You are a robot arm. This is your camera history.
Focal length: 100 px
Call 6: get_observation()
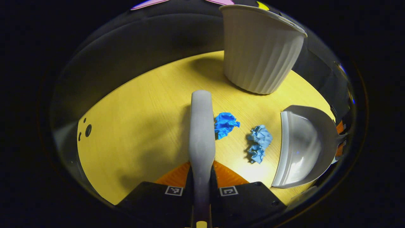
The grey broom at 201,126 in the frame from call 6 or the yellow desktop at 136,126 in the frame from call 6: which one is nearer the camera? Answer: the grey broom
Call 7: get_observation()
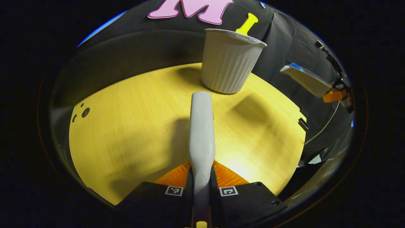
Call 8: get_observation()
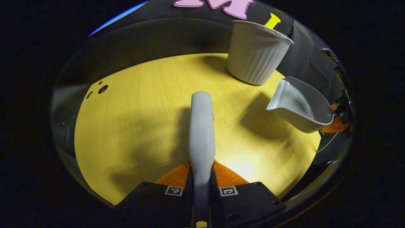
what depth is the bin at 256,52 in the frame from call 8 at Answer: approx. 20.2 centimeters
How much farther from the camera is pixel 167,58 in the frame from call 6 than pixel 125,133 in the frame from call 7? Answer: 10.0 centimeters
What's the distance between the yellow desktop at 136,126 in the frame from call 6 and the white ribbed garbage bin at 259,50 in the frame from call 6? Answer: approx. 31.6 centimeters
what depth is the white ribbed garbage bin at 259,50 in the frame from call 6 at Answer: approx. 13.0 centimeters
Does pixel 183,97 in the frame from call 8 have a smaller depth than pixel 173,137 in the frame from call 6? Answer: no
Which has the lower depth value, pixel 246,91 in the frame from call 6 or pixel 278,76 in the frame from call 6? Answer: pixel 278,76 in the frame from call 6
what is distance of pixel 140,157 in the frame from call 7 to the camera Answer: approx. 17.3 centimeters
